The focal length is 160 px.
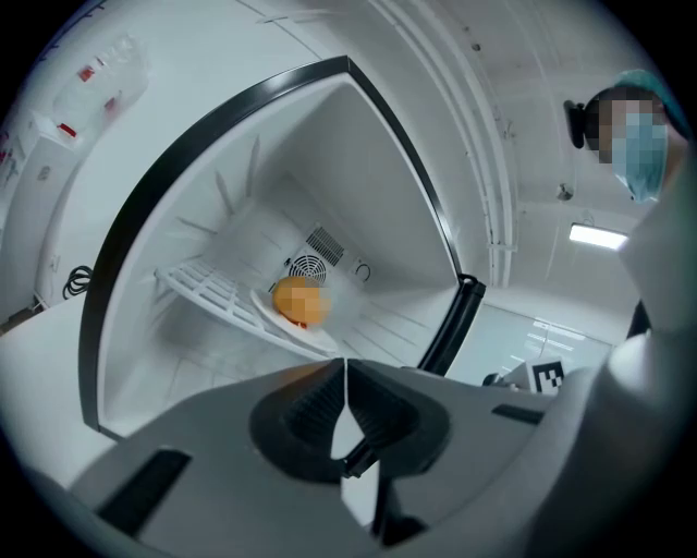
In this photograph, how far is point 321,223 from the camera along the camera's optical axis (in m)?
0.331

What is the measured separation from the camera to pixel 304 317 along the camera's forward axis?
0.219 metres

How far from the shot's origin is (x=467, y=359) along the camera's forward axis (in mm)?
2071

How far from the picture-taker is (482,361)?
1.907 m

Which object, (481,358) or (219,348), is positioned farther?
(481,358)

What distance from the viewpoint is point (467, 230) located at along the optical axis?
1.722 m

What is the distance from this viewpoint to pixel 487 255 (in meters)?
1.902

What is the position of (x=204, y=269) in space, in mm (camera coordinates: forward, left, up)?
(181, 192, 13)

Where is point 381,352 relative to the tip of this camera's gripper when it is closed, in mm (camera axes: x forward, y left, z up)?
(208, -63, -97)

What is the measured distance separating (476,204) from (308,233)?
2.172 m

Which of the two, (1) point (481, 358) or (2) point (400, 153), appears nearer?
(2) point (400, 153)

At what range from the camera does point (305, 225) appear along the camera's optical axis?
0.313 metres

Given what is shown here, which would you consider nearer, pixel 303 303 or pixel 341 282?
pixel 303 303

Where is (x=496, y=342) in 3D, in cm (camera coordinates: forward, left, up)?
(190.7, -226.7, -96.4)

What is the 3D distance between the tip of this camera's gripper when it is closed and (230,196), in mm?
198

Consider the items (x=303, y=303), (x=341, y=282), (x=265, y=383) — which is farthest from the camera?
(x=341, y=282)

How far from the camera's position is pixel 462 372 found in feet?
6.638

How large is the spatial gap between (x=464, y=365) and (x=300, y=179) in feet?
9.877

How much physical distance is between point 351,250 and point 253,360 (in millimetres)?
329

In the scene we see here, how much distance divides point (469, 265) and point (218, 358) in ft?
9.130

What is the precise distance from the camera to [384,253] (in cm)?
35.6

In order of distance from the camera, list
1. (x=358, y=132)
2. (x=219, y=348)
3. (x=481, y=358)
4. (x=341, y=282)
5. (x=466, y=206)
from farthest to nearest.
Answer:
(x=481, y=358), (x=466, y=206), (x=341, y=282), (x=219, y=348), (x=358, y=132)

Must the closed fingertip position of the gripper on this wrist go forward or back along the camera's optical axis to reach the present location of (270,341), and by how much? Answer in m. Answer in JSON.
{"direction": "forward", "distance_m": 0.042}

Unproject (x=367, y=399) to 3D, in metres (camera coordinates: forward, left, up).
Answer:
(0.084, -0.012, -0.070)

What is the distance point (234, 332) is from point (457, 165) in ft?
6.912

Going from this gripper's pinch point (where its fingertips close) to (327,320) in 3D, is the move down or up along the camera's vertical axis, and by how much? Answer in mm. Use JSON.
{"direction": "down", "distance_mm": 47}

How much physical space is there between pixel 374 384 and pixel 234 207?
257 mm
